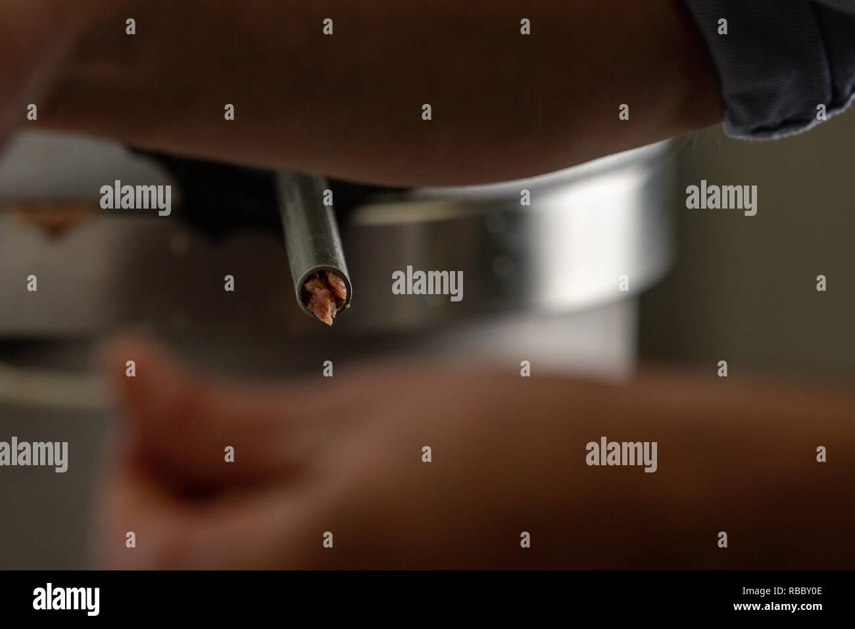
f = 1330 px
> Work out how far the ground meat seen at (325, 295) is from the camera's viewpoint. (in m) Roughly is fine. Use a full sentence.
The ground meat seen at (325, 295) appears at a camera distance of 0.38 meters.
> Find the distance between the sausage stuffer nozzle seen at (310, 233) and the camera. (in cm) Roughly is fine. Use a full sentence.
The sausage stuffer nozzle seen at (310, 233) sits 41 centimeters from the camera.
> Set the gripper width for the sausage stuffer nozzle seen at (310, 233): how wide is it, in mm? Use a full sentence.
Side to side, the width of the sausage stuffer nozzle seen at (310, 233) is about 17 millimeters.
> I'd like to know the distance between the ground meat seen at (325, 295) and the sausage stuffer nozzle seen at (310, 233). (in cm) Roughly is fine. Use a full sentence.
distance from the ground meat seen at (325, 295) to the sausage stuffer nozzle seen at (310, 233) is roughly 4 centimeters
